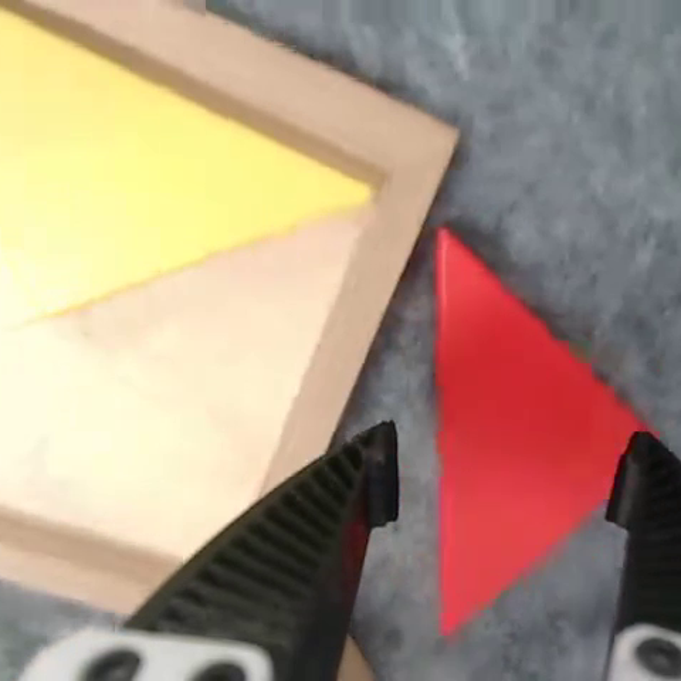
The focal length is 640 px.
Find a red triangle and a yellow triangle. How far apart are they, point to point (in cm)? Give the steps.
Red triangle: at (511, 426), depth ≈ 13.4 cm
Yellow triangle: at (134, 185), depth ≈ 11.6 cm
Difference in the image plane ≈ 8.4 cm
Depth difference = 13.4 - 11.6 = 1.8 cm
Total distance = √(difference in the image plane² + depth difference²) = √(8.4² + 1.8²) = 8.6 cm
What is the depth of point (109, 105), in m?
0.11
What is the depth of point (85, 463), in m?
0.14
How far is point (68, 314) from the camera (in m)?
0.13
